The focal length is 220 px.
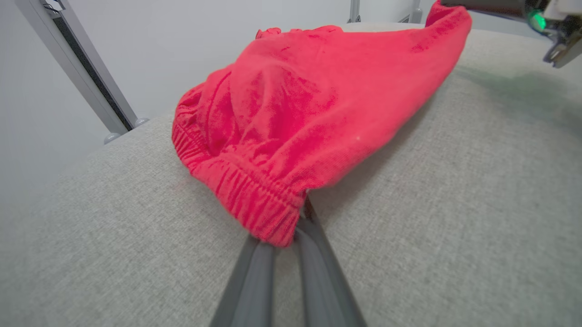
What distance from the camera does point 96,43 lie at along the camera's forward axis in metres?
0.401

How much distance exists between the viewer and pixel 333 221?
0.117m

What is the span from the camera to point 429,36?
0.196 meters

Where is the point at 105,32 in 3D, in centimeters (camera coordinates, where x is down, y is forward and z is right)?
(-26.5, 40.3, -34.7)

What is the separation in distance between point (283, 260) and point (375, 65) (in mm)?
181

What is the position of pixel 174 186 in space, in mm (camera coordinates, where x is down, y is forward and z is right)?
(9, 150, -78)

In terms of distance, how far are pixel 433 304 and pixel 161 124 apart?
26.4 cm

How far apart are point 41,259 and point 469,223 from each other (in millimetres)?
237

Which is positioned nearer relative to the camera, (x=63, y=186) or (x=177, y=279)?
(x=177, y=279)

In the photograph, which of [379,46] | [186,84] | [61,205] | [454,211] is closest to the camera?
[454,211]

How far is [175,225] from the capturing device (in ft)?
0.414

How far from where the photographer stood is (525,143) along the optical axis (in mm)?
151

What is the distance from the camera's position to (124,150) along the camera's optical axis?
205mm

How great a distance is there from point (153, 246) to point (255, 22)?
0.704m

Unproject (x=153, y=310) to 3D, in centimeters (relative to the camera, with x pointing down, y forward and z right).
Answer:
(6.0, 9.5, -5.9)

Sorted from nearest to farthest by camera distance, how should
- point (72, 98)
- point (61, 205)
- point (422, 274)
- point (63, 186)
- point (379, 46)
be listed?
point (422, 274), point (61, 205), point (63, 186), point (379, 46), point (72, 98)

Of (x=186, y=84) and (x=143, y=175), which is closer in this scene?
(x=143, y=175)

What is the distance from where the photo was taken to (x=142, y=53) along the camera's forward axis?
1.521 feet

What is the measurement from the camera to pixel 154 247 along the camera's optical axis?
0.385 feet

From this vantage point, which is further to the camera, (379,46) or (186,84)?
(186,84)

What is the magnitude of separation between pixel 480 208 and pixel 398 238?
52mm

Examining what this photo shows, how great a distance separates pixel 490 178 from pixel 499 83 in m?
0.156

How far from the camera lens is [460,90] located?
20.7 cm
